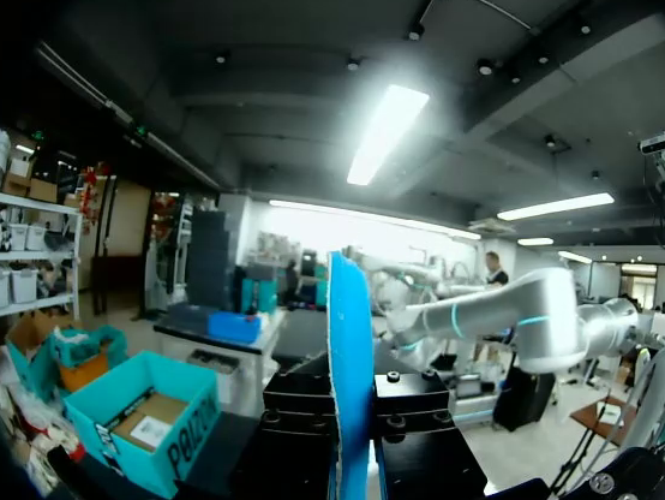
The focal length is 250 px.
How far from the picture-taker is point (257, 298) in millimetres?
1964

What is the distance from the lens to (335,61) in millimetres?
1934

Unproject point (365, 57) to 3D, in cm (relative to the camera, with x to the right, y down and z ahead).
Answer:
(25.1, -175.0, 180.0)

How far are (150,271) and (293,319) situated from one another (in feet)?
11.223

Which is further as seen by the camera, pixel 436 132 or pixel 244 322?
pixel 436 132

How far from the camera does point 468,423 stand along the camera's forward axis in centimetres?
149.6

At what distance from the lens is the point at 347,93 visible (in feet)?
7.397

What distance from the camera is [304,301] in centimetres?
485.7

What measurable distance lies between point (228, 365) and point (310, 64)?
275.3 centimetres

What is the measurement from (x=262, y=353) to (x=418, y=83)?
2.598m

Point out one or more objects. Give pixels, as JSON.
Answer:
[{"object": "insole", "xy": [348, 326]}, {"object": "shoebox", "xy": [145, 426]}]

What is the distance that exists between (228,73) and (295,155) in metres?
2.129

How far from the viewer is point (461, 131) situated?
7.306 feet

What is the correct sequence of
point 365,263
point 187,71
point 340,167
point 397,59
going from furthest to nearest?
point 340,167 → point 187,71 → point 397,59 → point 365,263

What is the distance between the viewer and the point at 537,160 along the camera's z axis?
2.267 metres

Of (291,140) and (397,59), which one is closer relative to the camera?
(397,59)

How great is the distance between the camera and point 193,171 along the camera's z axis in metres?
3.837

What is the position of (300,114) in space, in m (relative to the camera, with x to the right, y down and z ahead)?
(-0.436, -1.725, 2.913)
